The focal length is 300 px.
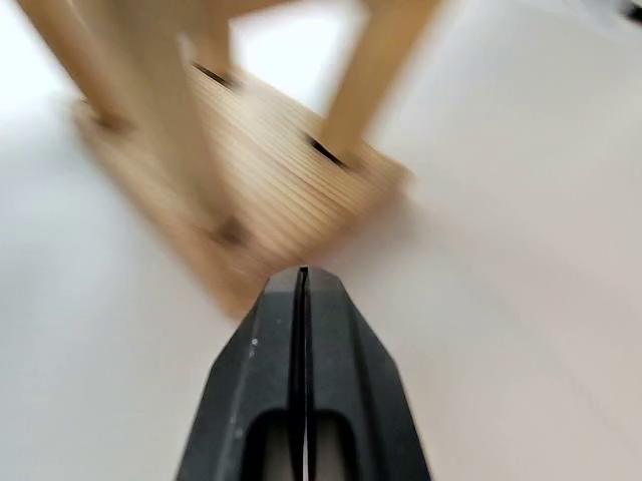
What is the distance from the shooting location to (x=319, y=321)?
2.68 inches

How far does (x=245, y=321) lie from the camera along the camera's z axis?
7.0cm

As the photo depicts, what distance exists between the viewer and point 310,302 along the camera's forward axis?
0.07m

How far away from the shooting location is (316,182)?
194mm
